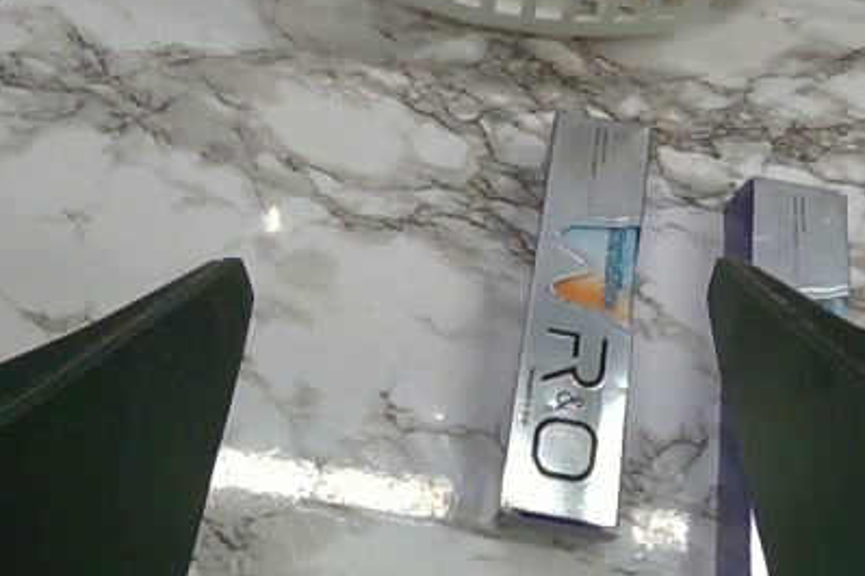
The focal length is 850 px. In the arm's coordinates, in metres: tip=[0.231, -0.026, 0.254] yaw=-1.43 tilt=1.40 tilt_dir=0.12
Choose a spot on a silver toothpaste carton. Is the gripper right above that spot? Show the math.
Silver toothpaste carton: at (560, 481)
Going straight down, the gripper lands at: (417, 503)
Offset right in the picture ≈ 0.054 m
Offset up in the picture ≈ 0.003 m
Picture right, in the arm's axes = (cos(yaw), sin(yaw)) = (cos(-1.43), sin(-1.43)) = (0.140, -0.990)
Picture up, in the arm's axes = (-sin(yaw), cos(yaw)) = (0.990, 0.140)
Move = offset right × picture right + offset up × picture up = 0.054 × (0.140, -0.990) + 0.003 × (0.990, 0.140) = (0.011, -0.053) m
Goal = tip + move = (0.231, -0.026) + (0.011, -0.053) = (0.242, -0.079) m
Distance to move = √(0.011² + (-0.053)²) = 0.054 m
Lined up (within 0.02 m)? 0.054 ≥ 0.02, so no
